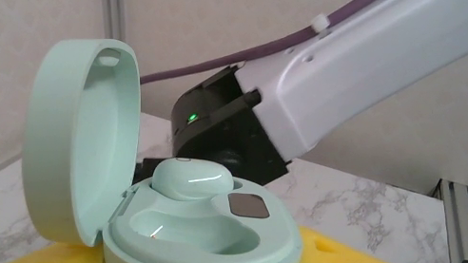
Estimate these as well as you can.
Suppose this photo were printed on window glass so it reads correctly from indoors. Seen from outdoors, is the earbud at (180, 178) to the right or left of the lid? left
If you traced a finger across the picture starting from its right side, would it hit the lid after the earbud at (180, 178)? yes
